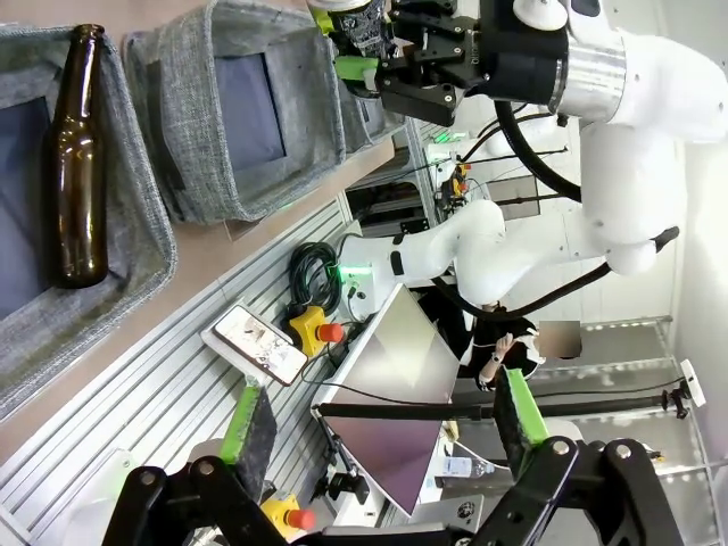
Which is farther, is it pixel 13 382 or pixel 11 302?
pixel 11 302

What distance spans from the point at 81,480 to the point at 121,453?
0.230ft

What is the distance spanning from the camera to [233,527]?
0.242 ft

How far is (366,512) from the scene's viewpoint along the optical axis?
786 mm

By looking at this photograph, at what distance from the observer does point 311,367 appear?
84.5cm

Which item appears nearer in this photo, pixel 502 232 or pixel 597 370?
pixel 502 232

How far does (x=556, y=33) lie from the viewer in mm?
234

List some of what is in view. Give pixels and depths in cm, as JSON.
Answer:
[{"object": "Bottle basket", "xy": [131, 228], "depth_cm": 31.1}]

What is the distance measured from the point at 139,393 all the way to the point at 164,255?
0.269m

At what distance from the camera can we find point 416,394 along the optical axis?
1.064 metres

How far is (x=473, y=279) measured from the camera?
0.813 meters

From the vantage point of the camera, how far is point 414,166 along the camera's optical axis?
190.0cm

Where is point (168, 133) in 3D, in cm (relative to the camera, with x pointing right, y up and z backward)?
(-17.7, 13.2, -33.1)

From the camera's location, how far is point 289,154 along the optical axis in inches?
22.87

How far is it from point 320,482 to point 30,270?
0.729m

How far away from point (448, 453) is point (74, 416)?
1224mm

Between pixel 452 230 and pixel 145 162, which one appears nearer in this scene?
pixel 145 162

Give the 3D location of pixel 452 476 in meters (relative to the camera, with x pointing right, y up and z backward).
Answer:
(0.286, -0.637, -1.214)
